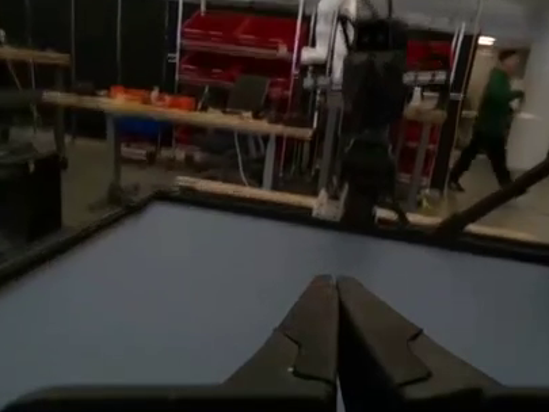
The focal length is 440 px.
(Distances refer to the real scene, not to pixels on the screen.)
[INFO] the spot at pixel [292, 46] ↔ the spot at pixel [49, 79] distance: 217 centimeters
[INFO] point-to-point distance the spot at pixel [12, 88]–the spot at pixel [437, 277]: 403 centimeters
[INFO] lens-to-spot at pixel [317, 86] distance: 57 centimeters
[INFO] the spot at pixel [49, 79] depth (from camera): 402 centimeters
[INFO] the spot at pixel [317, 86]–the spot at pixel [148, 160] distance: 444 centimeters
